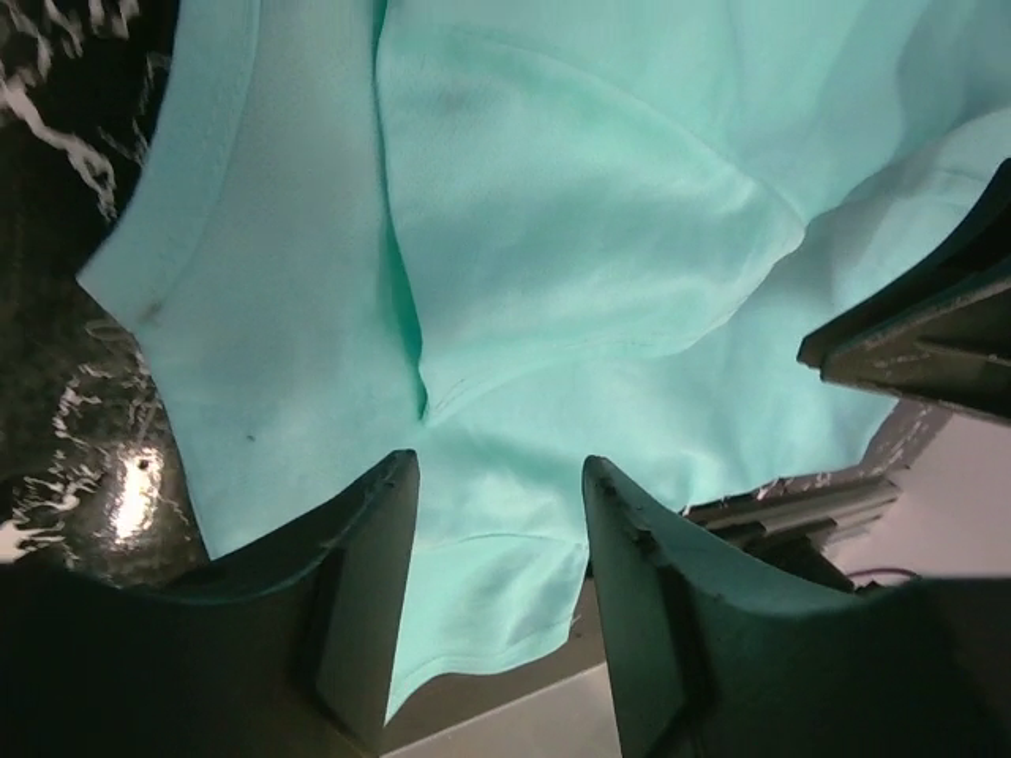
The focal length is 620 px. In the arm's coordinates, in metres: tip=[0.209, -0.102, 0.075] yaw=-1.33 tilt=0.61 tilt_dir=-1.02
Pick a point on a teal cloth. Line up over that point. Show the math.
Teal cloth: at (511, 240)
Spot straight below the gripper: (391, 339)
Gap right in the picture ≈ 0.041 m
Gap up in the picture ≈ 0.024 m
Picture right, in the arm's axes = (cos(yaw), sin(yaw)) = (cos(-1.33), sin(-1.33)) = (0.238, -0.971)
Picture up, in the arm's axes = (-sin(yaw), cos(yaw)) = (0.971, 0.238)
Move = gap right · picture right + gap up · picture up = 0.041 · (0.238, -0.971) + 0.024 · (0.971, 0.238) = (0.033, -0.034) m
Goal = tip + move = (0.209, -0.102) + (0.033, -0.034) = (0.242, -0.136) m
Length of the move = √(0.033² + (-0.034)²) = 0.047 m
Lined up before the move (within 0.02 m)? 0.047 ≥ 0.02, so no
